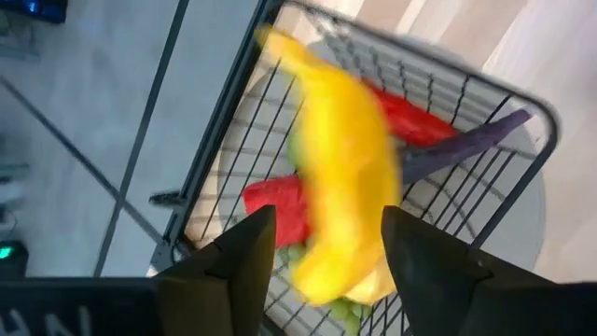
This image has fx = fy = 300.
what side of the gripper is the eggplant on, horizontally speaking, in this image?
=> right
To get to the red pepper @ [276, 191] in this view, which way must the eggplant slide, left or right?
=> left
